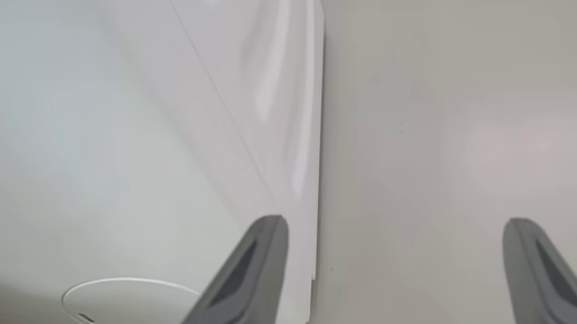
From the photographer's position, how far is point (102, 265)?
375 millimetres

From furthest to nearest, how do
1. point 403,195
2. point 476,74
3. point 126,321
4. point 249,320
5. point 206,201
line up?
point 476,74 > point 403,195 > point 126,321 > point 206,201 > point 249,320

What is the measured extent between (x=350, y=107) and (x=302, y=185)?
7.61 inches

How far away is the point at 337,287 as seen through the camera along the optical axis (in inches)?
19.39

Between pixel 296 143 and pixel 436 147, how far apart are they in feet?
0.562

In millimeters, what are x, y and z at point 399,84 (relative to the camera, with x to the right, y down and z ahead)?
(133, -94, 650)

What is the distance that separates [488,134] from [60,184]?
416 mm

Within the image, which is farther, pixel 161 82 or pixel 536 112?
pixel 536 112

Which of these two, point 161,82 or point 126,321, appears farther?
point 126,321

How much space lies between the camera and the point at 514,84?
595mm

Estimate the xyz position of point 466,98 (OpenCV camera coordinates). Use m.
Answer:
(0.201, -0.074, 0.603)

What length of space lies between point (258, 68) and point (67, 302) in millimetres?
217

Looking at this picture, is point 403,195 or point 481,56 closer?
point 403,195

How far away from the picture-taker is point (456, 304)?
0.447m

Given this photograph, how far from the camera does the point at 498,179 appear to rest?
1.699 feet

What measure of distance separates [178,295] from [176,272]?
34mm

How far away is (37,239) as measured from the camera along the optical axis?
1.158ft

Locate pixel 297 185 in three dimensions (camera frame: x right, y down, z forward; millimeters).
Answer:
(8, 20, 468)

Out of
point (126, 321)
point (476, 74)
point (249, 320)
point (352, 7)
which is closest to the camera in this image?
point (249, 320)

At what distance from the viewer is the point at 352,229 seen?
0.532 metres

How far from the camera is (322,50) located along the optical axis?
0.740 meters

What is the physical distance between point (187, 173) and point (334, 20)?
533mm

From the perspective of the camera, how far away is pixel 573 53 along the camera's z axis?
601 millimetres
